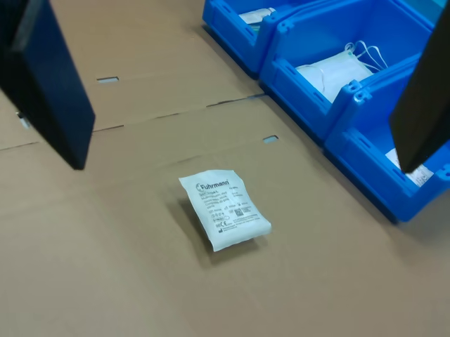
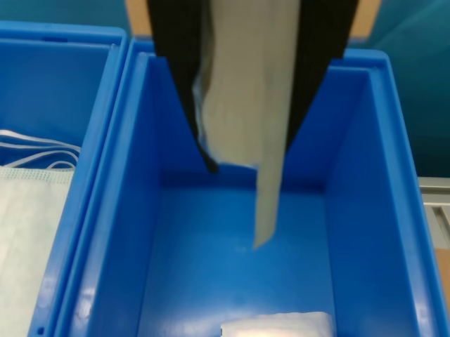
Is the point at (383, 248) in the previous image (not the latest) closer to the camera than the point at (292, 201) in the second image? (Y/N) N
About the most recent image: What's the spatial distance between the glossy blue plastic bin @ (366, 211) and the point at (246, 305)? 105 mm
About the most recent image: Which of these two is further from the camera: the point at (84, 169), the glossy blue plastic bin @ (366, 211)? The glossy blue plastic bin @ (366, 211)
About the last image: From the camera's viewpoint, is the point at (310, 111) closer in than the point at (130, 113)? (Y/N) N
